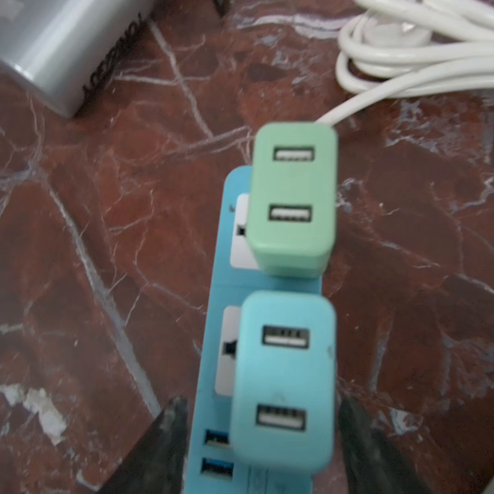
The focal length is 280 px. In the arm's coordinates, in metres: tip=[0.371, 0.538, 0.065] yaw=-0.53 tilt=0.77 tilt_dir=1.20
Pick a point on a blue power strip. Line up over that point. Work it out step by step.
Blue power strip: pixel (230, 477)
Going straight down, the gripper lands at: (256, 408)
Gap right in the image ~ -0.013 m
Gap up in the image ~ -0.026 m
Image right, in the arm's axes = (cos(yaw), sin(yaw)) = (cos(-0.53), sin(-0.53)) = (0.863, -0.506)
Image up, in the arm's axes = (-sin(yaw), cos(yaw)) = (0.506, 0.863)
Move = gap right * image right + gap up * image up = -0.013 * (0.863, -0.506) + (-0.026) * (0.506, 0.863) = (-0.024, -0.016) m
Target = tip + move = (0.371, 0.538) + (-0.024, -0.016) = (0.347, 0.522) m
Distance to move = sqrt((-0.024)**2 + (-0.016)**2) = 0.029 m
Lined up before moving (within 0.02 m)? 0.029 >= 0.02, so no
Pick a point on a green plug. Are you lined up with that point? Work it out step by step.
Green plug: pixel (290, 227)
Going straight down, the gripper lands at: (256, 408)
Gap right in the image ~ 0.014 m
Gap up in the image ~ 0.049 m
Image right, in the arm's axes = (cos(yaw), sin(yaw)) = (cos(-0.53), sin(-0.53)) = (0.863, -0.506)
Image up, in the arm's axes = (-sin(yaw), cos(yaw)) = (0.506, 0.863)
Move = gap right * image right + gap up * image up = 0.014 * (0.863, -0.506) + 0.049 * (0.506, 0.863) = (0.037, 0.035) m
Target = tip + move = (0.371, 0.538) + (0.037, 0.035) = (0.408, 0.573) m
Distance to move = sqrt(0.037**2 + 0.035**2) = 0.051 m
Lined up (within 0.02 m)? 0.051 >= 0.02, so no
